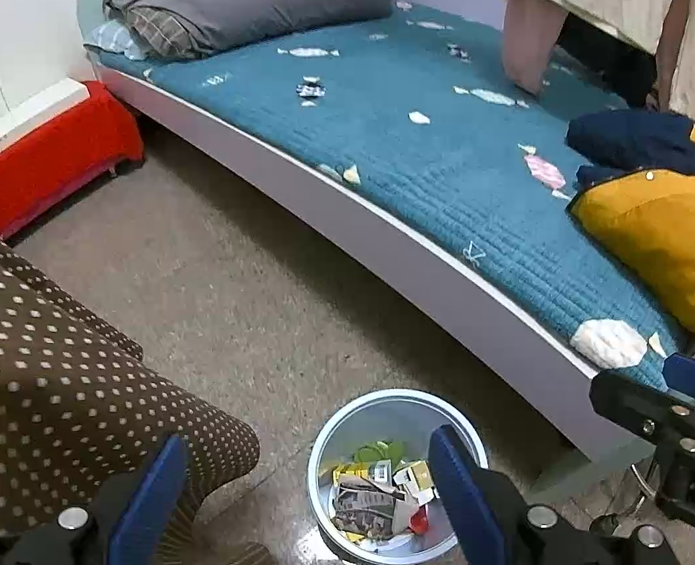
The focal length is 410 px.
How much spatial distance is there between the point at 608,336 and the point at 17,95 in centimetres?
185.4

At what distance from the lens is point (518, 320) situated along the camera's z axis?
19.32 inches

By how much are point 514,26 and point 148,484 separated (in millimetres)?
1010

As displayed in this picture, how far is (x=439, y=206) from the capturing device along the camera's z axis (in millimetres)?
568

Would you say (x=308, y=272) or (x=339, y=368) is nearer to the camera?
(x=339, y=368)

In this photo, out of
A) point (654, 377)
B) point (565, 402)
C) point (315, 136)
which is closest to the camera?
point (654, 377)

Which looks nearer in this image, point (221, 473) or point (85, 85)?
point (221, 473)

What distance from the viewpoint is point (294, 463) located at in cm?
74.0

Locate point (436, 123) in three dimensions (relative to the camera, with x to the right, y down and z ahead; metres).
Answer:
(0.173, -0.305, 0.733)

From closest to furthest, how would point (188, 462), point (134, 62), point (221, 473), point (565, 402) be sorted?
point (188, 462) < point (221, 473) < point (565, 402) < point (134, 62)

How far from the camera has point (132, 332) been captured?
91.4 cm

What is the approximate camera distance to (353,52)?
3.299ft

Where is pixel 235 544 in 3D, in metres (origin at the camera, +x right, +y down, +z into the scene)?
(-0.200, 0.484, 0.629)

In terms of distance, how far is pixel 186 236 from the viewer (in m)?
1.128

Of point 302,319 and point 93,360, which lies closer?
point 93,360

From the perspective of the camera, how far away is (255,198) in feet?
4.034

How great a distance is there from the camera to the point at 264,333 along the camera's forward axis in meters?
0.929

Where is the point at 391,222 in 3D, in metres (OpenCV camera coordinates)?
(0.065, -0.087, 0.590)

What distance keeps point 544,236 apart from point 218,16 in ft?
3.273

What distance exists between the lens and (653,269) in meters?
0.430

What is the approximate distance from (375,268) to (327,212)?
127 mm

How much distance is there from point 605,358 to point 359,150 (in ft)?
1.576

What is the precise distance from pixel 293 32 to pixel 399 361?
1.041 m
